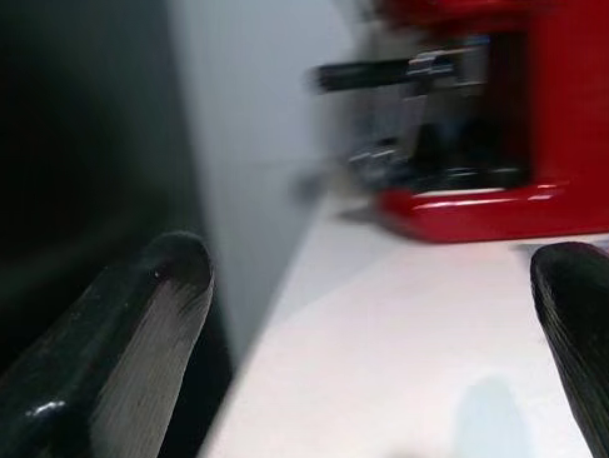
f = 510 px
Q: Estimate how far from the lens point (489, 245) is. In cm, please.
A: around 41.5 cm
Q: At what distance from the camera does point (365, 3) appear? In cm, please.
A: around 44.7 cm
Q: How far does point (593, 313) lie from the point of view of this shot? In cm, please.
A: around 7.7 cm
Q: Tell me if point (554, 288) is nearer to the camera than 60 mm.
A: no
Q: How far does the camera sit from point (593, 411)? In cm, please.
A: around 7.8 cm
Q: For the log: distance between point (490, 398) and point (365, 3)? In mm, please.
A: around 357 mm
